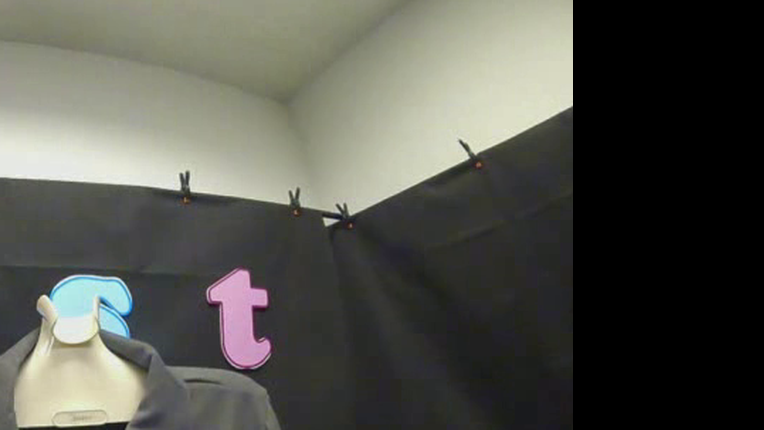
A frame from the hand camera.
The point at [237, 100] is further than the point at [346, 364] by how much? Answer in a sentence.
The depth gap between the point at [346, 364] and the farther point at [237, 100] is 3.9 ft.
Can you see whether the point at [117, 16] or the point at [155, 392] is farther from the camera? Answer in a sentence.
Looking at the point at [117, 16] and the point at [155, 392], the one further back is the point at [117, 16].
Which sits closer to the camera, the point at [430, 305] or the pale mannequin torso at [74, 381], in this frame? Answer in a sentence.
The point at [430, 305] and the pale mannequin torso at [74, 381] differ in depth, and the closer of them is the pale mannequin torso at [74, 381].
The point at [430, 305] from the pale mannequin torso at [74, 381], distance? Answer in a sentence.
The real-world distance between the point at [430, 305] and the pale mannequin torso at [74, 381] is approximately 3.8 ft.
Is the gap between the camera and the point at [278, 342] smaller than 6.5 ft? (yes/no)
Yes
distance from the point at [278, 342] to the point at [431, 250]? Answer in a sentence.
In the real scene, the point at [278, 342] and the point at [431, 250] are separated by 1.9 ft, point to point.
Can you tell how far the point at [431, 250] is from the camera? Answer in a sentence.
The point at [431, 250] lies at roughly 4.6 ft from the camera.
